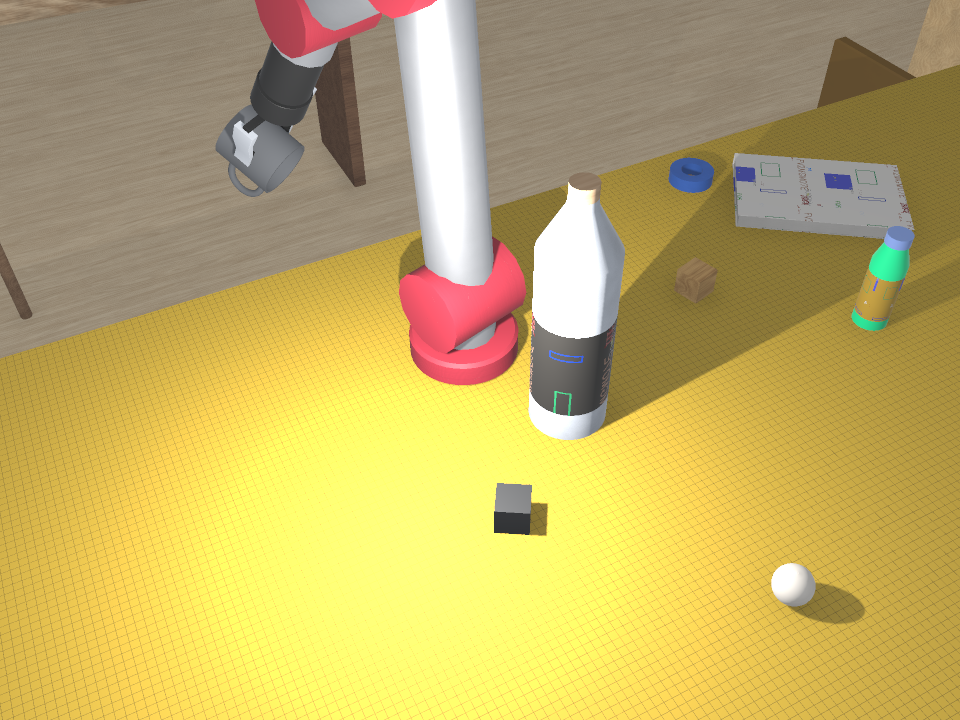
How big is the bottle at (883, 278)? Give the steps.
Actual size ≈ 13.6 cm
Edge pixels: (865, 328), (903, 227)
Size in the image = √((903 - 865)² + (328 - 227)²) = 108 px
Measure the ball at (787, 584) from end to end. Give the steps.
Actual size ≈ 3.8 cm
Edge pixels: (771, 584), (814, 584)
Size in the image = 814 - 771 = 43 px
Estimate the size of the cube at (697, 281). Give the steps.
Actual size ≈ 5.3 cm
Edge pixels: (678, 269), (712, 290)
Size in the image = √((712 - 678)² + (290 - 269)²) = 40 px
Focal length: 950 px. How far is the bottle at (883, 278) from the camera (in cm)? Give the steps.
Distance from the camera = focal length · actual size / size in the image = 950 · 13.6 / 108 = 119.6 cm
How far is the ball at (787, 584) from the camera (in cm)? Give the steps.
Distance from the camera = focal length · actual size / size in the image = 950 · 3.8 / 43 = 84.0 cm
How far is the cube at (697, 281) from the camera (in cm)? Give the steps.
Distance from the camera = focal length · actual size / size in the image = 950 · 5.3 / 40 = 125.9 cm
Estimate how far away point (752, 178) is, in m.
1.386
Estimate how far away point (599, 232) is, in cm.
88.7
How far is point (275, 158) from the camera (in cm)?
127.9
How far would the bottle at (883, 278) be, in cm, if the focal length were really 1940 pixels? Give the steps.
Distance from the camera = focal length · actual size / size in the image = 1940 · 13.6 / 108 = 244.3 cm
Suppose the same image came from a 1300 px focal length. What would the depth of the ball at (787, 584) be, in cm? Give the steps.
Distance from the camera = focal length · actual size / size in the image = 1300 · 3.8 / 43 = 114.9 cm
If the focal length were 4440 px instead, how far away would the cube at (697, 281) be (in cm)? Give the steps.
Distance from the camera = focal length · actual size / size in the image = 4440 · 5.3 / 40 = 588.3 cm
